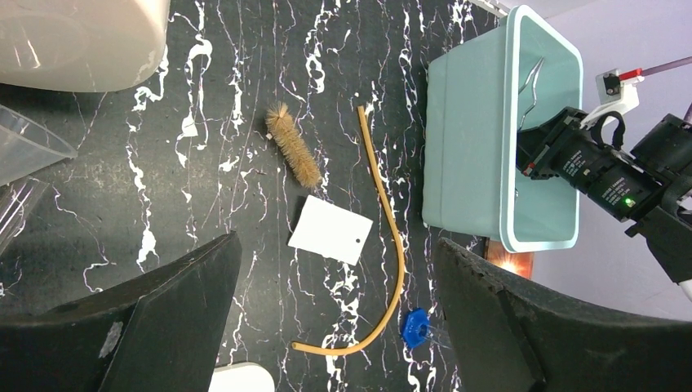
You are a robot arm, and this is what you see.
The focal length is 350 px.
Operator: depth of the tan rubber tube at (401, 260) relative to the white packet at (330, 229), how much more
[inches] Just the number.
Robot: 3
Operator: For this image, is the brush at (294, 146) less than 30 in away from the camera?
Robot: yes
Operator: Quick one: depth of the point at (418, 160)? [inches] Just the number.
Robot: 20
